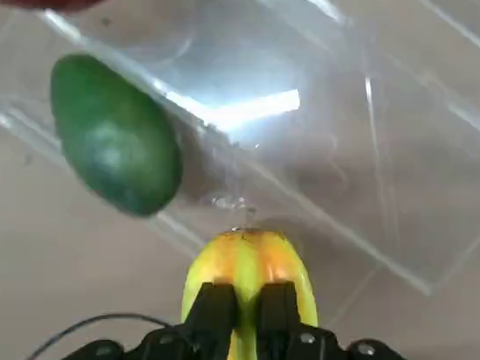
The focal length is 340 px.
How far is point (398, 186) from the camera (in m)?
0.244
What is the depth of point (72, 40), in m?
0.237
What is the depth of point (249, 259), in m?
0.145
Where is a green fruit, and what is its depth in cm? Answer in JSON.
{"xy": [116, 135], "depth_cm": 16.4}
